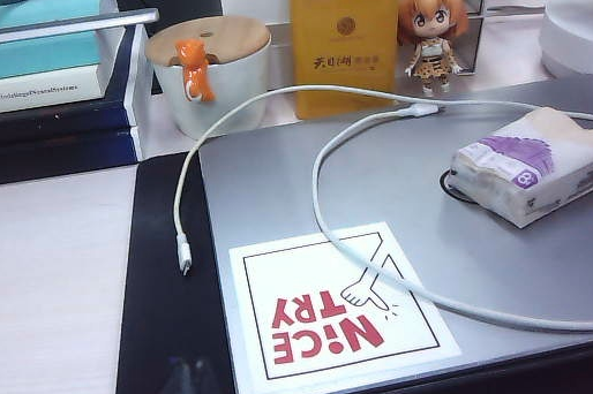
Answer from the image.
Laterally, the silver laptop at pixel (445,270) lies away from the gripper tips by four inches right.
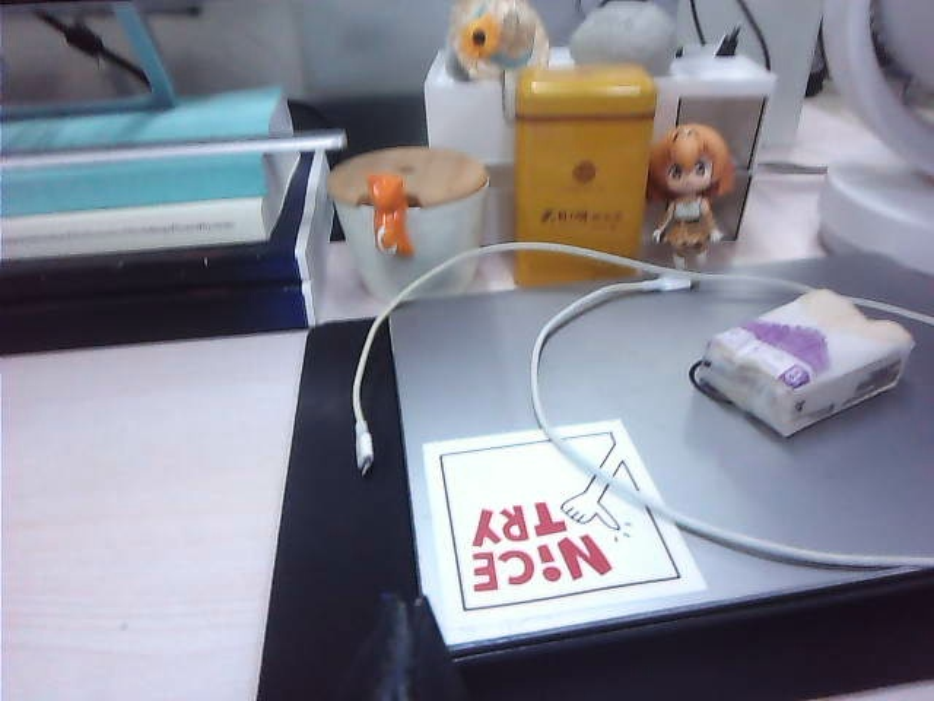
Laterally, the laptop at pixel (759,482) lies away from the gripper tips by five inches right.
